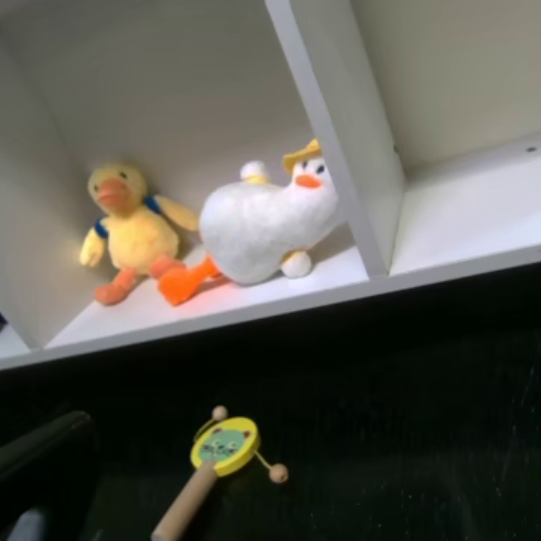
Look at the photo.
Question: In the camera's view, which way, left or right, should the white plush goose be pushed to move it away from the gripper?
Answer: left

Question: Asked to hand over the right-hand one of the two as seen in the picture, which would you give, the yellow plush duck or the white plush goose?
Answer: the white plush goose

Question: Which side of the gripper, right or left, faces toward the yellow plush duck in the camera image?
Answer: left

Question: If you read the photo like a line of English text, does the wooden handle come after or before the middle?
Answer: before

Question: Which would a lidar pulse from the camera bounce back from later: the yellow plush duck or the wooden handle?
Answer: the yellow plush duck

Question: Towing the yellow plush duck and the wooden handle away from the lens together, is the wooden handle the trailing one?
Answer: yes

